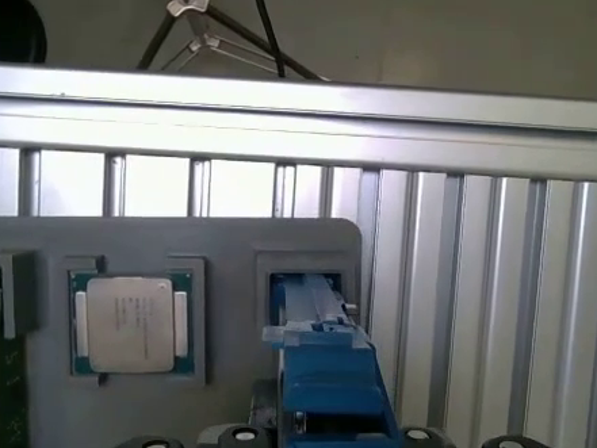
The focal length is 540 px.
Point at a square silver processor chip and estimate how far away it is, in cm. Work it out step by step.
Pixel: (129, 310)
Opposite edges: (129, 276), (129, 372)
Size in pixels = 372 - 276 = 96 px
Actual size ≈ 4.3 cm
Distance from the camera = focal length × actual size / size in pixels = 540 × 4.3 / 96 = 24.2 cm
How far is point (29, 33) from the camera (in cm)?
101.4
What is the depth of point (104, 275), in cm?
23.1
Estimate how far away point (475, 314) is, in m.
0.255
